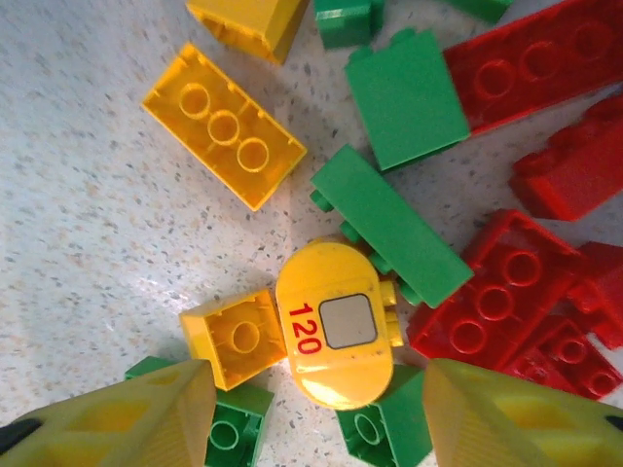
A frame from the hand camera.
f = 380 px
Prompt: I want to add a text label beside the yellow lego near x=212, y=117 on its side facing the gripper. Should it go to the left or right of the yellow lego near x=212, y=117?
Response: right

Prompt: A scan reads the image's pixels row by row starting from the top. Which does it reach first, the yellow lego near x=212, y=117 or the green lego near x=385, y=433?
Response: the yellow lego

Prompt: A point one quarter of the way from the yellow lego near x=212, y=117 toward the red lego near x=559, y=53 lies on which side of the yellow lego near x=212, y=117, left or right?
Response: right

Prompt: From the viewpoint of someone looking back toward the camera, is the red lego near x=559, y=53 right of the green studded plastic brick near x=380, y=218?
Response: no

